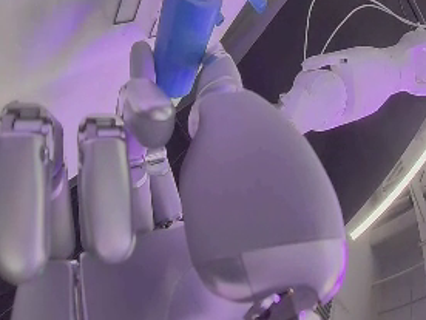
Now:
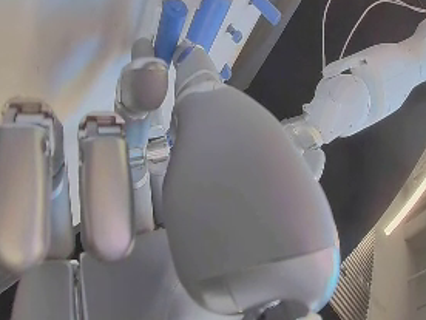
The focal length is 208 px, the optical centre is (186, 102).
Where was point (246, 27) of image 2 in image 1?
[230, 11]
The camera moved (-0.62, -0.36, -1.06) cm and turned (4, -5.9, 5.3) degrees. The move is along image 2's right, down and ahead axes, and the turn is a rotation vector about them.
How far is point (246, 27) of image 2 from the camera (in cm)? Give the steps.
Match in image 1: (230, 11)
Lens distortion: too large to triangulate
Depth ≈ 31.5 cm
